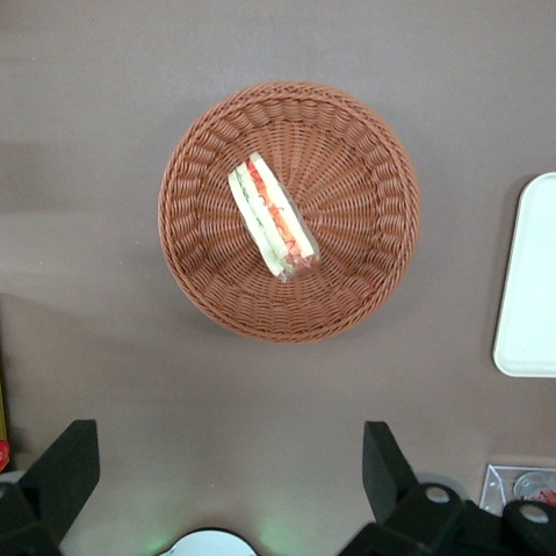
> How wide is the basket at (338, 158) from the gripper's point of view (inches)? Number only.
11.4
